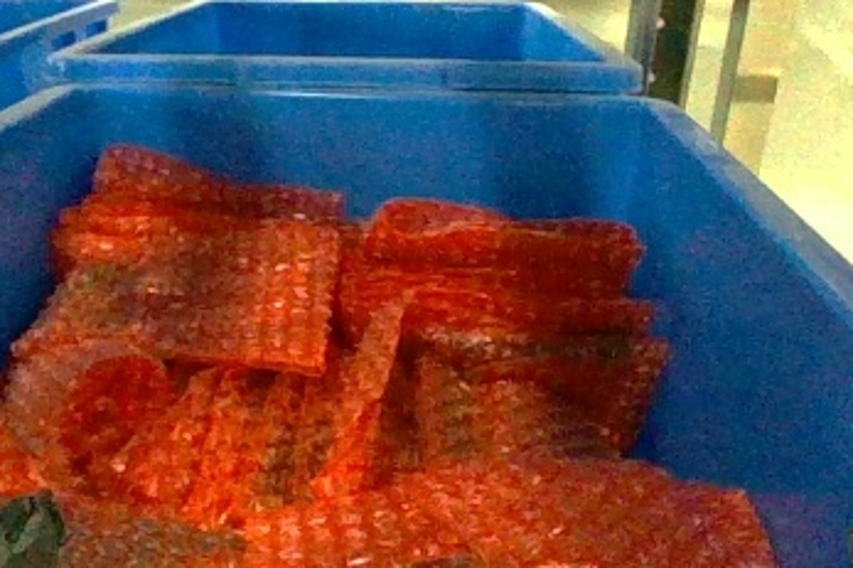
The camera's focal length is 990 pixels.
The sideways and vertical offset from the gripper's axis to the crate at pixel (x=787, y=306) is 4.9in right and 3.4in down.
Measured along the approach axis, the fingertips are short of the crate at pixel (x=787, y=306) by 7.5in.
